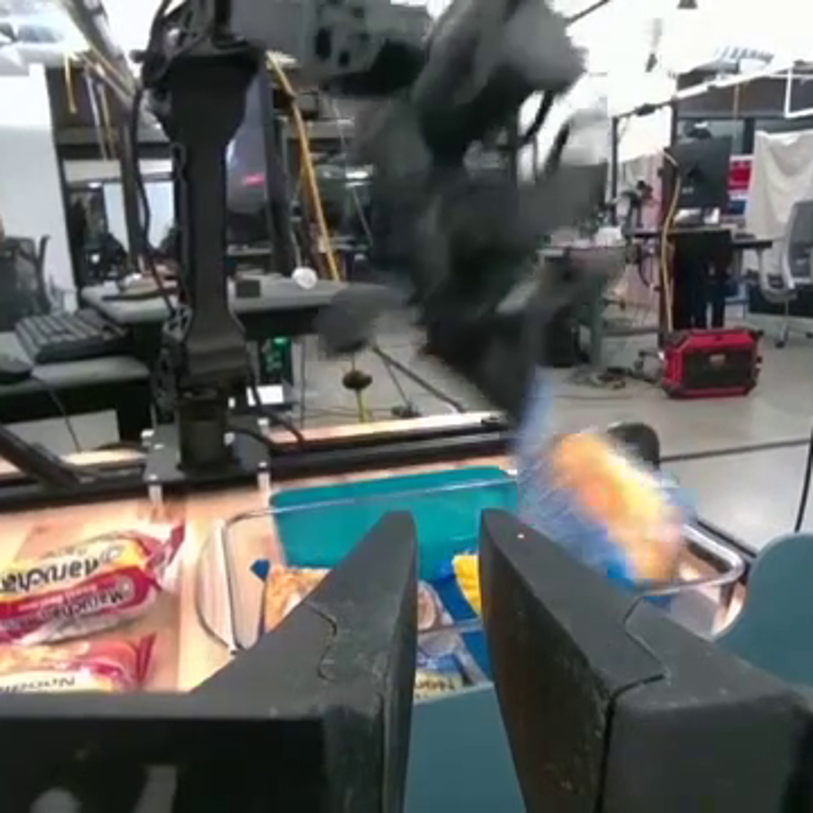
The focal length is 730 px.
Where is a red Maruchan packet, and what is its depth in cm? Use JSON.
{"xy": [71, 590], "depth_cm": 47.6}
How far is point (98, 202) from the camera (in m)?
4.15
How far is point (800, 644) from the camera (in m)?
0.31
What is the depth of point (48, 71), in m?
4.09
